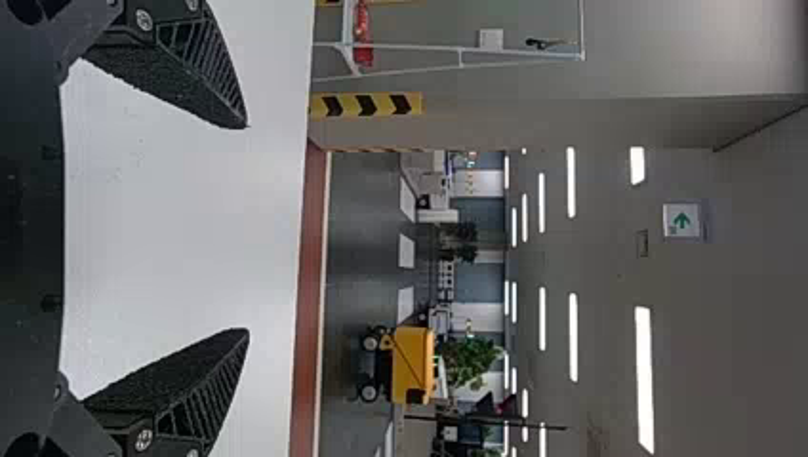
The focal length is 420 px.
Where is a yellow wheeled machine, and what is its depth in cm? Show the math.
Pixel: (403, 347)
Edges: (396, 328), (396, 402)
Apparent span = 402 - 328 = 74 px
Physical span ≈ 73.0 cm
Depth = focal length · physical span / apparent span = 420 · 73.0 / 74 = 414.3 cm
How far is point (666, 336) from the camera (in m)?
3.380
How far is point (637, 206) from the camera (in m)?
4.011
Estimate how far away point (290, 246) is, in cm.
53.9
